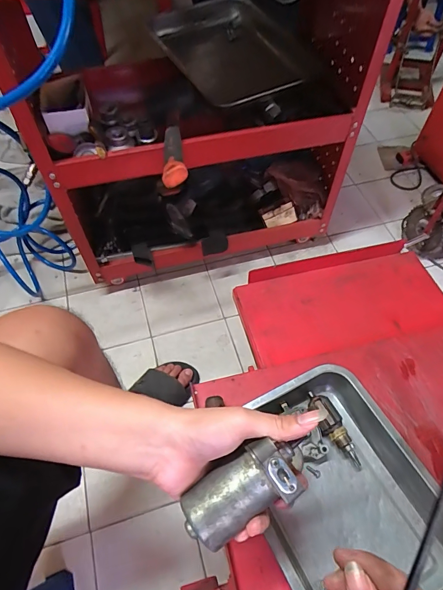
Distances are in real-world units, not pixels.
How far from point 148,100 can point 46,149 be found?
0.313 meters

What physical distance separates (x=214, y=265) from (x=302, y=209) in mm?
302

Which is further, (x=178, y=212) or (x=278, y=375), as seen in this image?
(x=178, y=212)

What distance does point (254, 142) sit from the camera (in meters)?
0.783

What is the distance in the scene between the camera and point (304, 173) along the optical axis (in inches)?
40.24

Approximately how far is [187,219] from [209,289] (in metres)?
0.215

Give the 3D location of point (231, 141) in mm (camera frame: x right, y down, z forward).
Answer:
(22, -309, 761)

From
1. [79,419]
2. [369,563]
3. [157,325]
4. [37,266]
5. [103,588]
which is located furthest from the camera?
[37,266]

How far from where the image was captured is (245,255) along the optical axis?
112.0cm

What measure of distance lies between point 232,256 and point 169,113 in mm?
422

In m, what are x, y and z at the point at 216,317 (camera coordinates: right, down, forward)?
(-0.014, 0.062, 0.987)

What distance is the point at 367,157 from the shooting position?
4.385 feet

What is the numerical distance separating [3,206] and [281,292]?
3.054 ft

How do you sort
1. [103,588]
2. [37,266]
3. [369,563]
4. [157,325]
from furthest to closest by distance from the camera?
[37,266]
[157,325]
[103,588]
[369,563]

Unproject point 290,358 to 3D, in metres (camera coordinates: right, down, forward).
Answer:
(0.109, 0.100, 0.561)

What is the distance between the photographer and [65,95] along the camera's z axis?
892mm

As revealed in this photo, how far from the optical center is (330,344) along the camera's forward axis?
574 millimetres

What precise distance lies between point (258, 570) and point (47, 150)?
74.7 centimetres

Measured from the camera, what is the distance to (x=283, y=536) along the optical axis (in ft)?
1.361

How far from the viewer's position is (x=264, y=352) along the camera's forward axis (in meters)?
0.572

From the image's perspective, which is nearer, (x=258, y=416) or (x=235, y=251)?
(x=258, y=416)

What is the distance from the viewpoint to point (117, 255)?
0.973 m

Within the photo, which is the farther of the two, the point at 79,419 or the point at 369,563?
the point at 79,419
